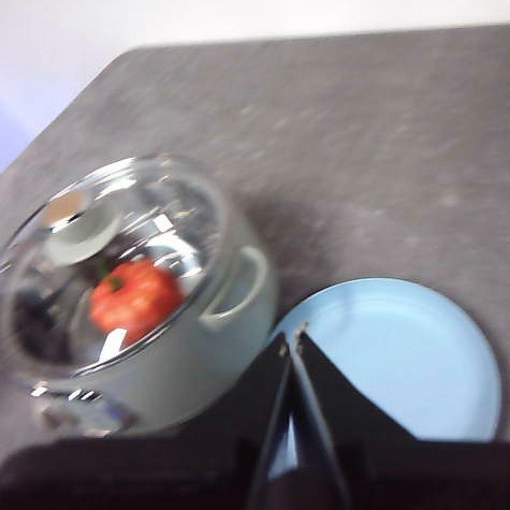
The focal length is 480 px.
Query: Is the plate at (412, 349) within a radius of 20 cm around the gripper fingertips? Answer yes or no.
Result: No
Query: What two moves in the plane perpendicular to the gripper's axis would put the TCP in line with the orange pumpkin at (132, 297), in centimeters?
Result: Left: 14.0 cm and down: 12.2 cm
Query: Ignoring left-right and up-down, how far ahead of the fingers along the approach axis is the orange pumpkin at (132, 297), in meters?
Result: About 0.269 m
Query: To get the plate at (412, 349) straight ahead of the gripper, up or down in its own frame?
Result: Down
